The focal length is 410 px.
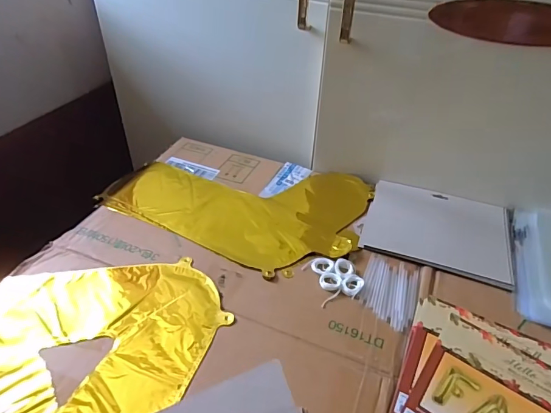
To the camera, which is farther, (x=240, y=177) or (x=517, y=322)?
(x=240, y=177)

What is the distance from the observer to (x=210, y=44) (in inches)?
36.29

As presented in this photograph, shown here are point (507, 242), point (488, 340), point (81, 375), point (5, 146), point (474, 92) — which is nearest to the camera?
point (81, 375)

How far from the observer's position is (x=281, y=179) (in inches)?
27.95

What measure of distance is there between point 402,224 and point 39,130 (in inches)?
32.72

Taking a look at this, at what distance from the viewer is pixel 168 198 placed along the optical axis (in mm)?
663

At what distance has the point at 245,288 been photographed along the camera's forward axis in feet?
1.71

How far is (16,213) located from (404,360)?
0.93 m

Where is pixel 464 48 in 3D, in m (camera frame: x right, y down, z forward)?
(0.302, -0.251, 0.660)

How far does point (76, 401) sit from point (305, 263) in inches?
11.81

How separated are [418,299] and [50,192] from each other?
90.3 centimetres

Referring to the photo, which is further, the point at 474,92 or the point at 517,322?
the point at 474,92

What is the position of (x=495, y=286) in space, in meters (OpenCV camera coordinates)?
(0.291, 0.106, 0.547)

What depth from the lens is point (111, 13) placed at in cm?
83.6

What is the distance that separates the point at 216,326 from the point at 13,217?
2.436 ft

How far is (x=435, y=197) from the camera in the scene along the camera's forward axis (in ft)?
2.23

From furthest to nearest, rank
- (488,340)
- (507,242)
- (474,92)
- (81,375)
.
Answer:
(474,92) > (507,242) > (488,340) > (81,375)

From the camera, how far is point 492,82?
25.90 inches

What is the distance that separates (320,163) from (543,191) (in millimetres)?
360

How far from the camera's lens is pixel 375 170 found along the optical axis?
753 mm

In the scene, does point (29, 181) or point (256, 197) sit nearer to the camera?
point (256, 197)

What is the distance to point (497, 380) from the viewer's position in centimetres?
43.4

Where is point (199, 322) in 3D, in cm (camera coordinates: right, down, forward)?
(-8.8, 13.4, 47.9)
